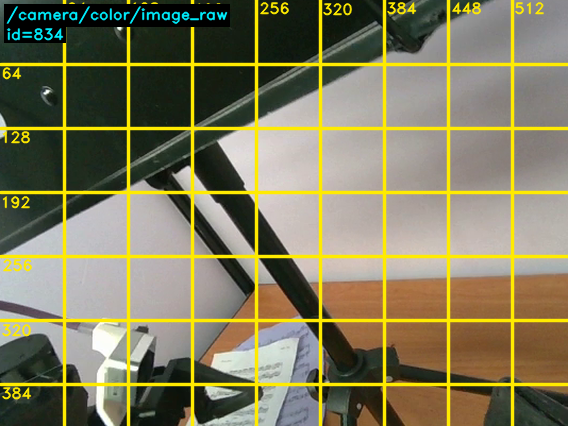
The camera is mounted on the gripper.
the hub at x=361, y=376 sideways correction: Right by 2.2 inches
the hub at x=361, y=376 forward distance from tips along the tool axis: 6.5 inches
